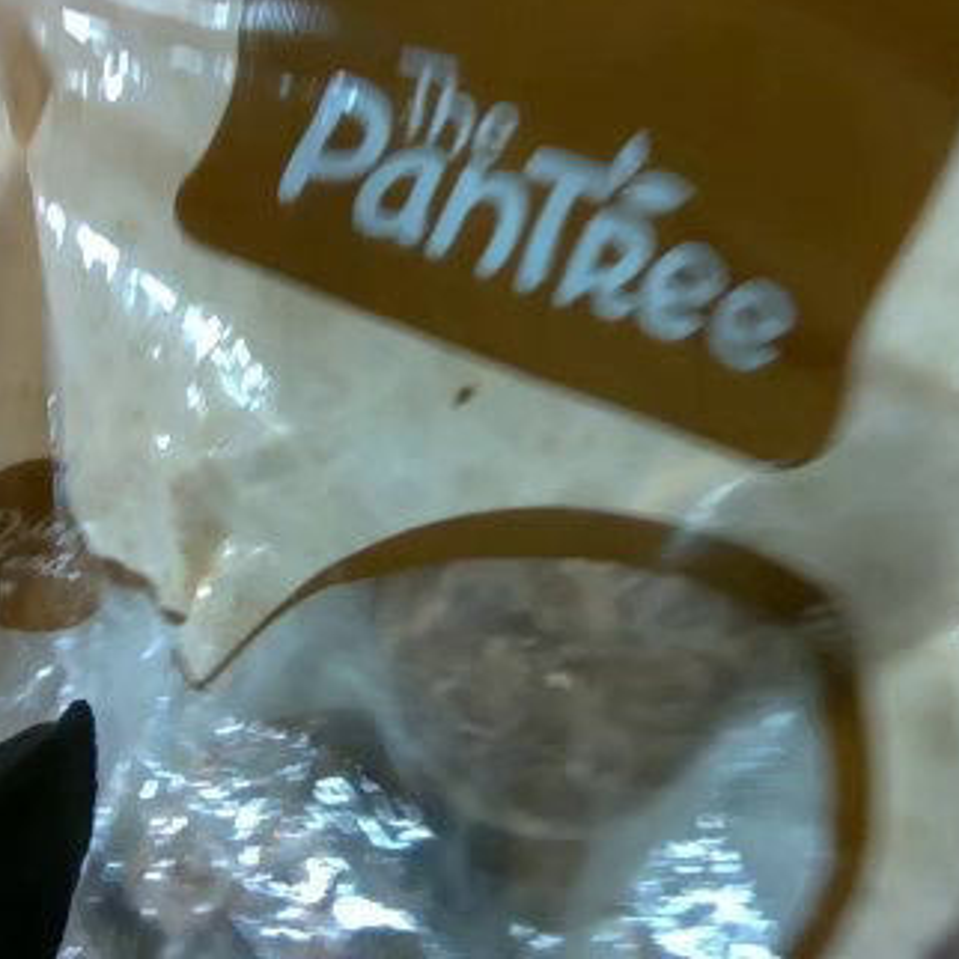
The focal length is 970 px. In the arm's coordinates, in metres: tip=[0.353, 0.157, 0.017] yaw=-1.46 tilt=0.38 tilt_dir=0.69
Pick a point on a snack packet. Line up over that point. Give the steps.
Snack packet: pixel (603, 308)
Where the gripper would land: (593, 693)
Error right in the picture ≈ 0.000 m
Error up in the picture ≈ 0.045 m
Picture right, in the arm's axes = (cos(yaw), sin(yaw)) = (cos(-1.46), sin(-1.46)) = (0.111, -0.994)
Picture up, in the arm's axes = (-sin(yaw), cos(yaw)) = (0.994, 0.111)
Move = error right * picture right + error up * picture up = 0.000 * (0.111, -0.994) + 0.045 * (0.994, 0.111) = (0.045, 0.005) m
New position = tip + move = (0.353, 0.157) + (0.045, 0.005) = (0.398, 0.162) m
Distance to move = sqrt(0.045^2 + 0.005^2) = 0.045 m
Lined up before the move (within 0.02 m)? 0.045 >= 0.02, so no
